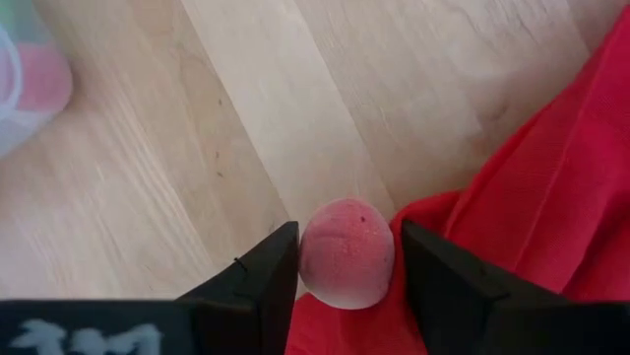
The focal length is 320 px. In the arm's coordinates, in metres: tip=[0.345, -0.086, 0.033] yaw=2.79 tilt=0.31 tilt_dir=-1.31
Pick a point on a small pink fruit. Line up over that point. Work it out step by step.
Small pink fruit: pixel (346, 253)
Spot straight below the gripper: (347, 233)
Gap right in the image ~ 0.001 m
Gap up in the image ~ -0.003 m
Image right, in the arm's axes = (cos(yaw), sin(yaw)) = (cos(2.79), sin(2.79)) = (-0.939, 0.344)
Image up, in the arm's axes = (-sin(yaw), cos(yaw)) = (-0.344, -0.939)
Move = gap right * image right + gap up * image up = 0.001 * (-0.939, 0.344) + (-0.003) * (-0.344, -0.939) = (0.000, 0.003) m
Target = tip + move = (0.345, -0.086) + (0.000, 0.003) = (0.345, -0.083) m
Distance to move = sqrt(0.000**2 + 0.003**2) = 0.003 m
Lined up already (within 0.02 m)? 0.003 < 0.02, so yes
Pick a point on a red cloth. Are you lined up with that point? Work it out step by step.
Red cloth: pixel (551, 197)
Spot straight below the gripper: (347, 233)
Gap right in the image ~ 0.074 m
Gap up in the image ~ 0.011 m
Image right, in the arm's axes = (cos(yaw), sin(yaw)) = (cos(2.79), sin(2.79)) = (-0.939, 0.344)
Image up, in the arm's axes = (-sin(yaw), cos(yaw)) = (-0.344, -0.939)
Move = gap right * image right + gap up * image up = 0.074 * (-0.939, 0.344) + 0.011 * (-0.344, -0.939) = (-0.073, 0.015) m
Target = tip + move = (0.345, -0.086) + (-0.073, 0.015) = (0.272, -0.071) m
Distance to move = sqrt((-0.073)**2 + 0.015**2) = 0.075 m
Lined up (within 0.02 m)? 0.075 >= 0.02, so no
